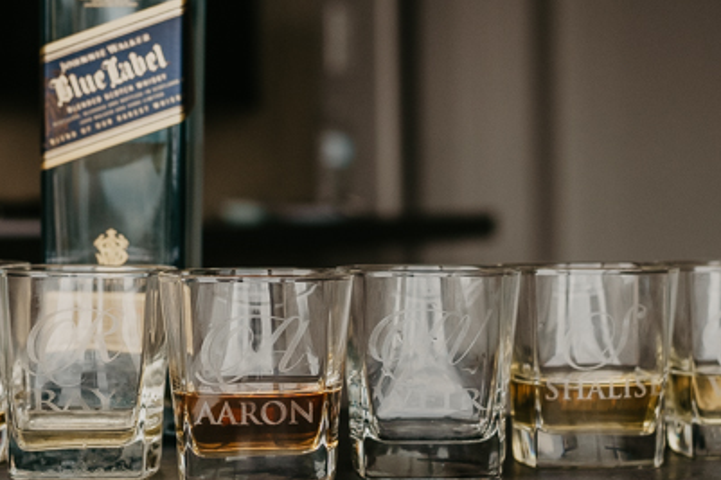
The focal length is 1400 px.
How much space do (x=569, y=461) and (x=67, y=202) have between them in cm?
31

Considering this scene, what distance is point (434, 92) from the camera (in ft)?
14.2

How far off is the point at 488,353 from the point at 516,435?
0.07 m

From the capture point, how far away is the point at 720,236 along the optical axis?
13.8 feet

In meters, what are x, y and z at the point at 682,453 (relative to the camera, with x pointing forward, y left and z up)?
(0.73, -0.16, -0.11)

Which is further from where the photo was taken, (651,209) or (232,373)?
(651,209)

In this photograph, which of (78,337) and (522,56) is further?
(522,56)

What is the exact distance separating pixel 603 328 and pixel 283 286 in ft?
0.54

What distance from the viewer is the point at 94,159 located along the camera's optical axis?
77 cm

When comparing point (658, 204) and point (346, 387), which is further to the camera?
point (658, 204)

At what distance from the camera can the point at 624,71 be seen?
4.23m

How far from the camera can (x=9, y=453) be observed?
2.16ft

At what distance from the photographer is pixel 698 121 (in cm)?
420

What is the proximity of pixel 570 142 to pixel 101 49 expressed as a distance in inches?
143

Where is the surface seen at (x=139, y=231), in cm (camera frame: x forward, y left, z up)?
(78, 12, 0)

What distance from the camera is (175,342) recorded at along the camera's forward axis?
647 millimetres

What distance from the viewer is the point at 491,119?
4.28 meters

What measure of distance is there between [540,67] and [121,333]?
374cm

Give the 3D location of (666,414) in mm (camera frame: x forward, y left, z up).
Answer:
(731, -156, -89)

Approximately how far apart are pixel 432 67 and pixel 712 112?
2.76ft

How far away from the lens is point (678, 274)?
0.72 metres
